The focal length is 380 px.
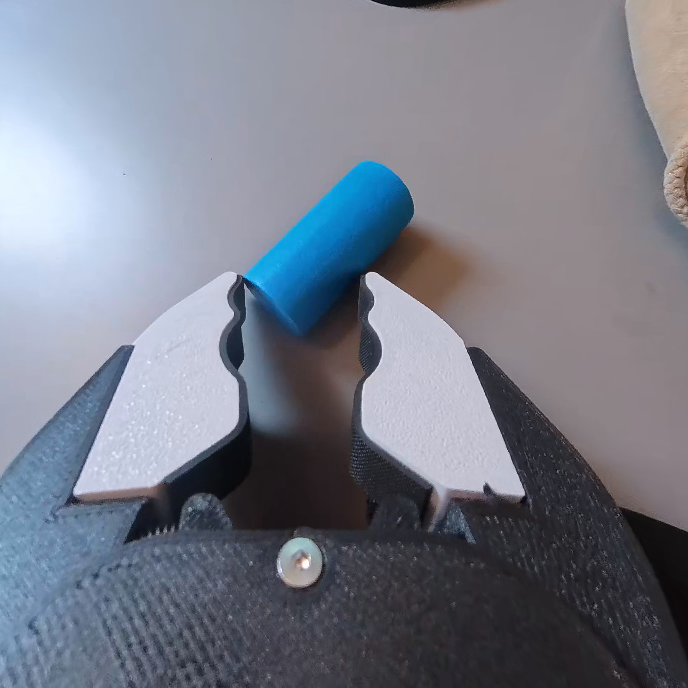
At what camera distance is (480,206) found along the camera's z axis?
0.160 meters

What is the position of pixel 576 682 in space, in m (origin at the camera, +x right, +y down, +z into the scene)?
(0.024, 0.035, 0.048)

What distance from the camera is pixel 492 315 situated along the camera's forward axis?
15.1 centimetres

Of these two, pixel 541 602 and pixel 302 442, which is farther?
pixel 302 442

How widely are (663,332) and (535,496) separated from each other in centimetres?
12.4

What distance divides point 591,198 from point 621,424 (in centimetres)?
8.9

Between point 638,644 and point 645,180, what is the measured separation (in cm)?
17.8

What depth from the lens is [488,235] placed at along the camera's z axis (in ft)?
0.517

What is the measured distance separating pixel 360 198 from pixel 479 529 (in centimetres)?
10.2

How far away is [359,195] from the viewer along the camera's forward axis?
0.420 feet

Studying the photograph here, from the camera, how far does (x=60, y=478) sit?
0.061 m

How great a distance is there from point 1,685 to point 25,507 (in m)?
0.024

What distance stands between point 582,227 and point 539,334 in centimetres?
5.1

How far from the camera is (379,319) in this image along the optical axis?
10.4 cm

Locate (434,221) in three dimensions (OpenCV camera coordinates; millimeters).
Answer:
(36, -52, 157)

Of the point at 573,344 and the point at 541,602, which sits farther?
the point at 573,344

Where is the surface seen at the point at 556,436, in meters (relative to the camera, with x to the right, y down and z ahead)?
(0.039, 0.016, 0.079)

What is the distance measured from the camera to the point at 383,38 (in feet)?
0.573

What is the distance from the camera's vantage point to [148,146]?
0.155 metres

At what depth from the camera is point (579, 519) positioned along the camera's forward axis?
0.218ft

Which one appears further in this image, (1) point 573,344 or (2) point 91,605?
(1) point 573,344
